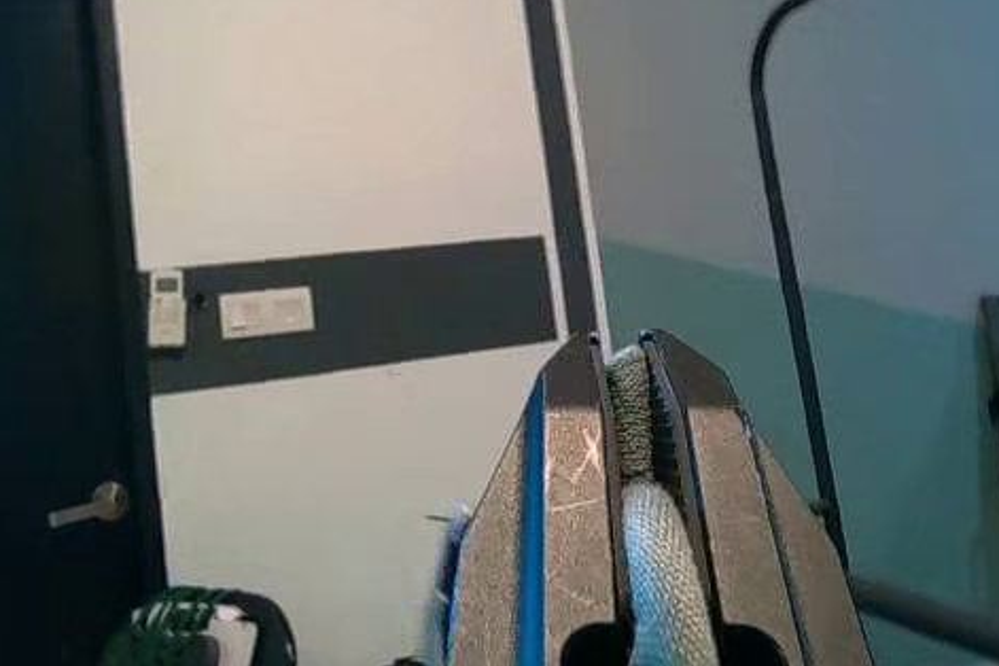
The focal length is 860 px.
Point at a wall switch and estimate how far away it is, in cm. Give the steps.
Location: (266, 312)
Edges: (222, 317), (313, 308)
Apparent size = √((313 - 222)² + (317 - 308)²) = 91 px
Real size ≈ 14.9 cm
Distance = focal length · real size / apparent size = 860 · 14.9 / 91 = 140.8 cm
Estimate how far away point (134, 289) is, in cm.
139.4
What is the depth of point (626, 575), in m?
0.071
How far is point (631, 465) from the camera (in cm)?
8.6
